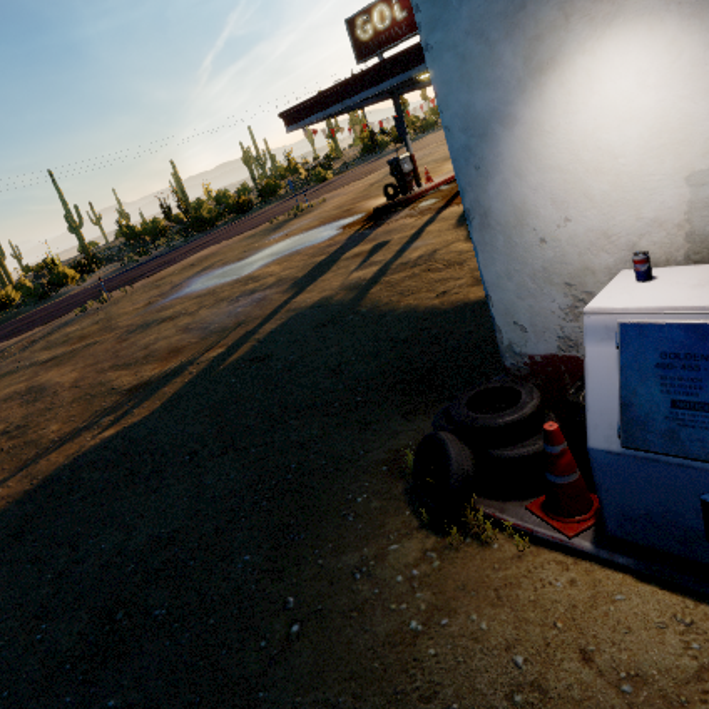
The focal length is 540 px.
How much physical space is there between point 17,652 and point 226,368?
5883 millimetres

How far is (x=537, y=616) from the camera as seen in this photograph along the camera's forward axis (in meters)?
3.50

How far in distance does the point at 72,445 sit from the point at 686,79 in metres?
9.24

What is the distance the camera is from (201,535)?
5343mm

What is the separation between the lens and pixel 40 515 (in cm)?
687

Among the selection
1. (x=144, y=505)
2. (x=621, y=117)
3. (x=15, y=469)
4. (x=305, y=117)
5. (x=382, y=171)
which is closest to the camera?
(x=621, y=117)

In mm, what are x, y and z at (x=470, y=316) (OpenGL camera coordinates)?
(1667, 583, -8284)

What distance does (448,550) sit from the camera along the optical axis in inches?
165

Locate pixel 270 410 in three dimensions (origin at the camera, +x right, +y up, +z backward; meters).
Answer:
(-1.26, -0.79, -7.64)

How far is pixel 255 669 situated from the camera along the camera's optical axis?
3.84 m

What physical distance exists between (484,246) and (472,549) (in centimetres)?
229

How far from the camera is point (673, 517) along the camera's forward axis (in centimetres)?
337

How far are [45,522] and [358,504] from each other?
4.48 meters

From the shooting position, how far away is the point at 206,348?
1150 cm

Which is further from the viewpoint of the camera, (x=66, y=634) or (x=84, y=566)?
(x=84, y=566)

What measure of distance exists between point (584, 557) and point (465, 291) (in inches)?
245

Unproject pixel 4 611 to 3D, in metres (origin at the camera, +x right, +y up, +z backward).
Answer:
(-3.61, -2.63, -5.16)

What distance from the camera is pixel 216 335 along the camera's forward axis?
480 inches

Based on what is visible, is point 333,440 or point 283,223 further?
point 283,223

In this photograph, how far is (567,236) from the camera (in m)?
3.91

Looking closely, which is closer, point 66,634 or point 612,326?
point 612,326

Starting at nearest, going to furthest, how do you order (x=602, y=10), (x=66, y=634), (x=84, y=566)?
(x=602, y=10) < (x=66, y=634) < (x=84, y=566)

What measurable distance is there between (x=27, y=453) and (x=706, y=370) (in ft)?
32.7
